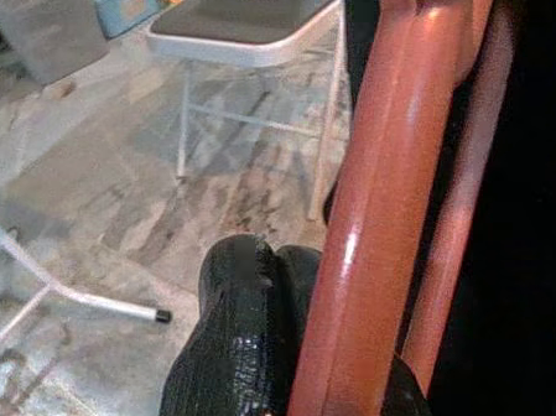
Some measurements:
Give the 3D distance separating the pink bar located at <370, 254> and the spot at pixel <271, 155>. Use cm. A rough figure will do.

122 cm

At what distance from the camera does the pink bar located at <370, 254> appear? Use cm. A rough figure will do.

5 cm

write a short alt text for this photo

a reddish bar and black gripper fingers seen from above a stained floor, with a folding chair nearby.

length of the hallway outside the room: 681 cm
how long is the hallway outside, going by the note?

the note says the hallway is 681 cm long.

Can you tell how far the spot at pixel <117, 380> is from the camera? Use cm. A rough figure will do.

90 cm

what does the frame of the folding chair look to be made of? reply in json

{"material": "metal"}

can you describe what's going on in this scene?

the camera is looking down past two black, rounded gripper fingers towards a pale, stained floor. a shiny reddish bar runs up the right side, with another one behind it against a dark area. a folding chair with a dark seat stands near the top, and a pale metal leg pokes in from the left.

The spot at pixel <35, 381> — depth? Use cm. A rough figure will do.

93 cm

